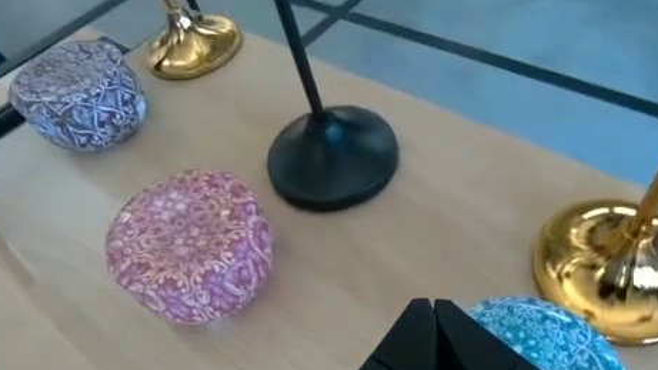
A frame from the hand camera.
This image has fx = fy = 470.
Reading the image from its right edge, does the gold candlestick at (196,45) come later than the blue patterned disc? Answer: yes
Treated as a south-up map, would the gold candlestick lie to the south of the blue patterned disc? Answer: yes
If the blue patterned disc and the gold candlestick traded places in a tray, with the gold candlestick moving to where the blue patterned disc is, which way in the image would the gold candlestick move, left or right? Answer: right
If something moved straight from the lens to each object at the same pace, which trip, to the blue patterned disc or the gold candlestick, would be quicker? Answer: the blue patterned disc
